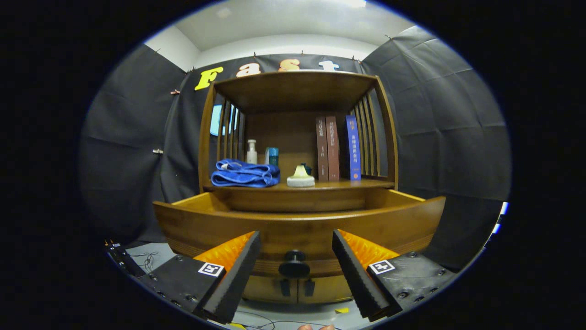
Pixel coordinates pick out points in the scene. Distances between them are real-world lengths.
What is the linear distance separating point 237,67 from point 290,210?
1.473 m

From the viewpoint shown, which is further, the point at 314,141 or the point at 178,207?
the point at 314,141

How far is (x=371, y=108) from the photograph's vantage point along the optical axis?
17.15 inches

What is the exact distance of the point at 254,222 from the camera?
175mm

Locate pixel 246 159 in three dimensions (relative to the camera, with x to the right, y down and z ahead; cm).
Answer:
(-23.4, -6.0, 66.4)

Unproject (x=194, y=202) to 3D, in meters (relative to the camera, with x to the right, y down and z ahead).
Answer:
(-0.238, 0.084, 0.283)

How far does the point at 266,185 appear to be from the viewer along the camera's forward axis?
36.6cm

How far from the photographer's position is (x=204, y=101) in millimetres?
958

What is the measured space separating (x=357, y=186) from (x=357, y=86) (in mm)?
387

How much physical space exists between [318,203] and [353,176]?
167 millimetres

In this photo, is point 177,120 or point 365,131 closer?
point 365,131

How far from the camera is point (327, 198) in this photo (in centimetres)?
46.6

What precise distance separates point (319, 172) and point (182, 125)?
3.971 ft

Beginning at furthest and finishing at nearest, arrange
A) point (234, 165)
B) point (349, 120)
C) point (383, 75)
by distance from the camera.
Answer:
point (383, 75)
point (349, 120)
point (234, 165)

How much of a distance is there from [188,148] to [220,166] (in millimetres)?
873

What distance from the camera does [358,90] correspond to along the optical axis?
17.05 inches

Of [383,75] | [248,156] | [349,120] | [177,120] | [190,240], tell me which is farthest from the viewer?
[177,120]

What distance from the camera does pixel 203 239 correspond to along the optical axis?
0.591 feet

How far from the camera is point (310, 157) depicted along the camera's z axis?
2.247 ft

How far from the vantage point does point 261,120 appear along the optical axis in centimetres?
68.9

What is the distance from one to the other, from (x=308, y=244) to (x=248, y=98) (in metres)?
0.578

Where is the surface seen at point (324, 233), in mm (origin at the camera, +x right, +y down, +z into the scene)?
(35, 90, 172)

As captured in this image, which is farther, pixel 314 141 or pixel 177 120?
pixel 177 120
